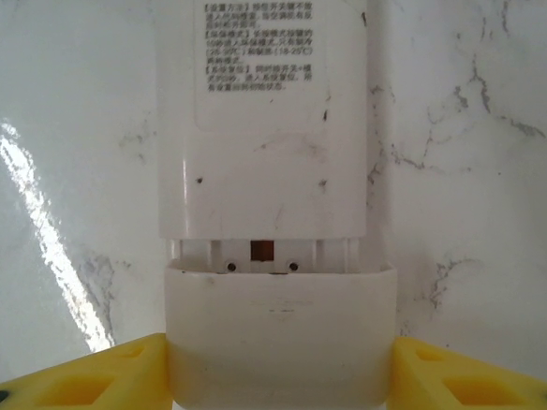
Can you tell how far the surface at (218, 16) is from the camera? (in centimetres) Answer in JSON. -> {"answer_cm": 8.8}
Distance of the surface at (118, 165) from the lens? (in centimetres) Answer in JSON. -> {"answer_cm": 10.7}
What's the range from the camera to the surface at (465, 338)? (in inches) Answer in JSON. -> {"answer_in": 4.2}
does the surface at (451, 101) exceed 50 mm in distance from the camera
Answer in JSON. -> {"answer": true}
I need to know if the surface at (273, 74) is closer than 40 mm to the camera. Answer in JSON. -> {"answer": false}
